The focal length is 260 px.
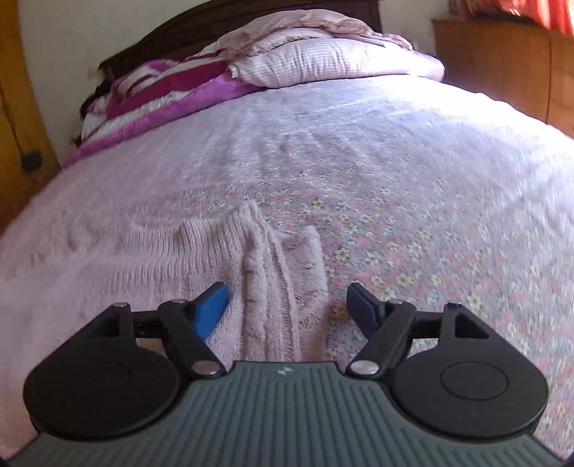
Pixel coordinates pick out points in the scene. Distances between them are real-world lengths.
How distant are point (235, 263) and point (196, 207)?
0.128 m

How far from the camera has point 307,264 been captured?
17.2 cm

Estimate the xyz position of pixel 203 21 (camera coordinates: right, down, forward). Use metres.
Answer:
(-0.572, -1.415, 1.408)

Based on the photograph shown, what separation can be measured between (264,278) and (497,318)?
15.1 centimetres

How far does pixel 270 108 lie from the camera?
0.675m

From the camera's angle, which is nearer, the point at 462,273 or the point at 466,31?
the point at 462,273

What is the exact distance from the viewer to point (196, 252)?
0.672 feet

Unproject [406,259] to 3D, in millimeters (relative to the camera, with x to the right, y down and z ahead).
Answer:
(85, 24, 176)

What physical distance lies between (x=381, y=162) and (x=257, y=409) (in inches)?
12.03

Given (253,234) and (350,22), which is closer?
(253,234)

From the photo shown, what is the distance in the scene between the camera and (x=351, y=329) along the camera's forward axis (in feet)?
0.456

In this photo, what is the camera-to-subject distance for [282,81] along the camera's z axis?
0.930 meters

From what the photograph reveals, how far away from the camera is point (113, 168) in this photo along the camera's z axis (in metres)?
0.596

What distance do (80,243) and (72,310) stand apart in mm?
143

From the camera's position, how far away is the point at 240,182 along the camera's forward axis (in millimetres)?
315

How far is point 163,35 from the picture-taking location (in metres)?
1.426

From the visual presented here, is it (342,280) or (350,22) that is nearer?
(342,280)

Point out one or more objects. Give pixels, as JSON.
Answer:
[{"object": "wooden cabinet", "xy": [502, 64]}]
